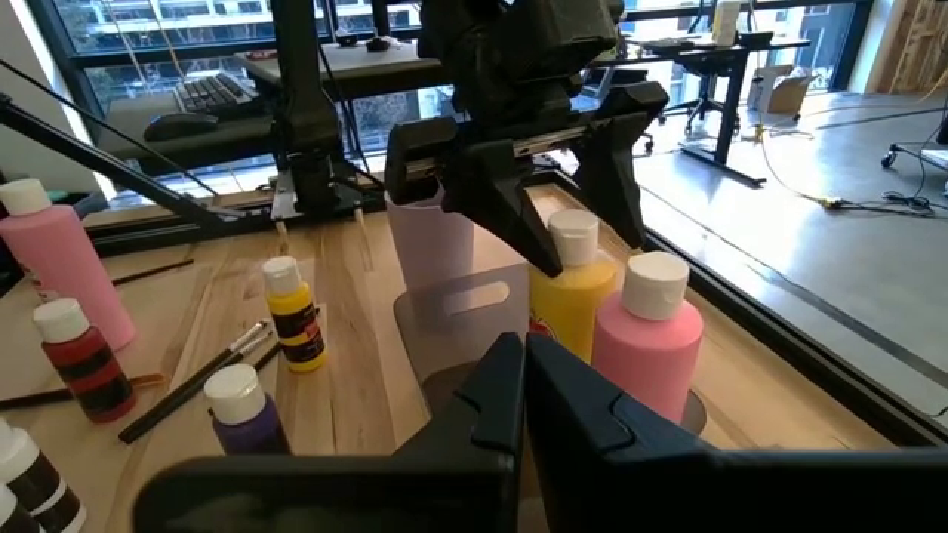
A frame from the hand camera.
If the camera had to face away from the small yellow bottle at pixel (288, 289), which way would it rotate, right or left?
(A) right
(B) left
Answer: A
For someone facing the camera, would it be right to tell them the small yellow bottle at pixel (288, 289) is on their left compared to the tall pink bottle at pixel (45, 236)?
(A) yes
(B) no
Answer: A
